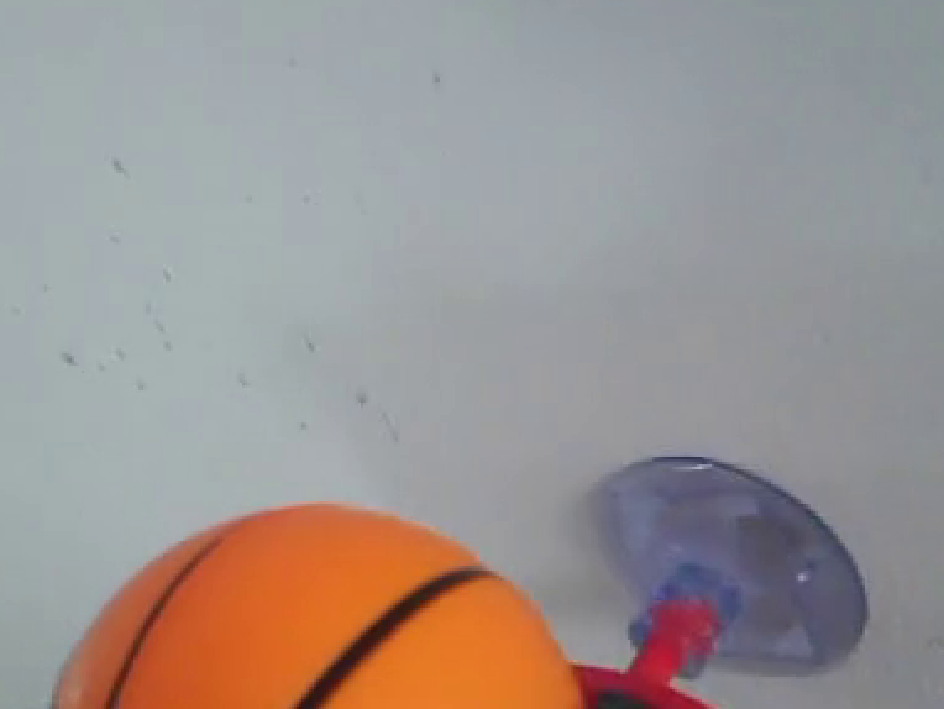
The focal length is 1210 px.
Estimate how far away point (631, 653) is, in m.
0.211
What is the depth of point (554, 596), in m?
0.215
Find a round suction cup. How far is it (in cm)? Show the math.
Pixel: (698, 527)
Opposite edges: (604, 536), (866, 595)
Span in pixels = √((866 − 604)² + (595 − 536)²) = 269 px
Actual span ≈ 4.0 cm
Distance = focal length × actual span ÷ span in pixels = 1210 × 4.0 ÷ 269 = 18.0 cm
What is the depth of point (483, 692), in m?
0.101
